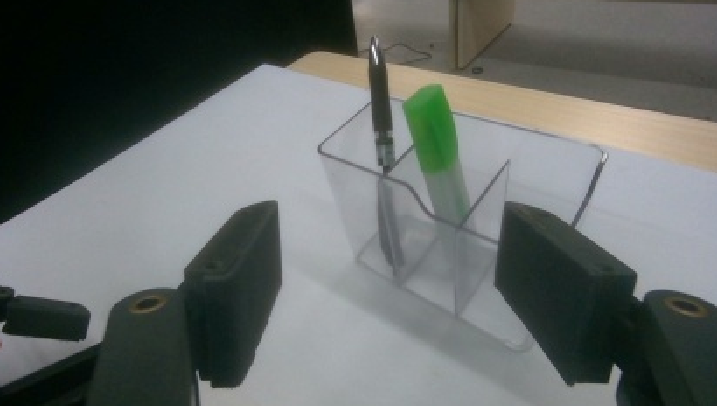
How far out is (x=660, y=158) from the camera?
325 millimetres

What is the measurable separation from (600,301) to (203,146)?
1.410ft

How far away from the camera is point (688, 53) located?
158.5 centimetres

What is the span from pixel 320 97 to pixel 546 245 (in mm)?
415

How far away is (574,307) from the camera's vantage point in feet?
0.237

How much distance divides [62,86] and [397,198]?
2.828 ft

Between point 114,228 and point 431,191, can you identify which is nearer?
point 431,191

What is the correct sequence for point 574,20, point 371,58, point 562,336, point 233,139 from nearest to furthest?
point 562,336, point 371,58, point 233,139, point 574,20

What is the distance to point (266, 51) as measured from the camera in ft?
4.221

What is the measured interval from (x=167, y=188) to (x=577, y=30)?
215.9 cm

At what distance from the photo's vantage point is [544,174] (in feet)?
0.628

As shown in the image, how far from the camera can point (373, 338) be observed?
0.234 metres

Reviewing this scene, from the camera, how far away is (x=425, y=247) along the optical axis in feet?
0.669

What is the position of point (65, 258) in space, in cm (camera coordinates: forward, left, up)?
(33.4, 26.1, -4.9)

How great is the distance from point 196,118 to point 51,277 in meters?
0.240

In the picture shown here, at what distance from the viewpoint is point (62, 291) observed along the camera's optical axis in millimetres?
307

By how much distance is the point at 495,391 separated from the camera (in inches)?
7.93

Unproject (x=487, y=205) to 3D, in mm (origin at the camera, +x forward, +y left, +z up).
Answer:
(195, -66, -1)

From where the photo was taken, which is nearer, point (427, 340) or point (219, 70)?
point (427, 340)

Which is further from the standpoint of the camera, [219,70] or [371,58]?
[219,70]

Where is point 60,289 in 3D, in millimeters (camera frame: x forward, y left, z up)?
(309, 246, -72)

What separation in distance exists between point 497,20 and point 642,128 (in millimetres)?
1843

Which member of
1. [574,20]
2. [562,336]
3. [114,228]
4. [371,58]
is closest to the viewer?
[562,336]
